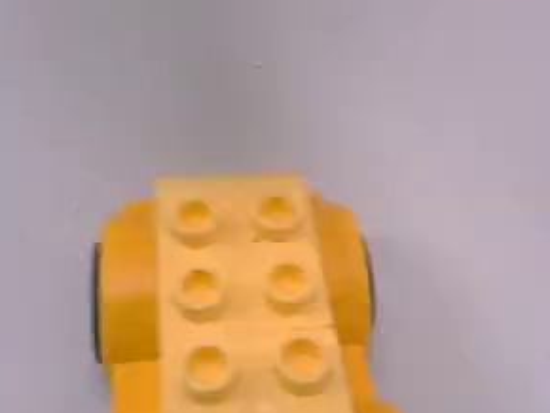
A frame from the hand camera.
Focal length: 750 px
Prompt: What is the distance between the camera and the spot at <131, 38>? Reply in plain English.
Response: Maybe 24.3 cm.

Prompt: Tell me whether the spot at <99, 338> is closer to the camera than the spot at <69, 80>. Yes or no?
Response: yes

Prompt: Distance of the spot at <463, 122> from the lens? Reply in plain English.
Response: Roughly 23.0 cm from the viewpoint.

Prompt: Can you tell how far the spot at <160, 61> is from the camera? Reply in plain English.
Response: Somewhere near 23.7 cm.

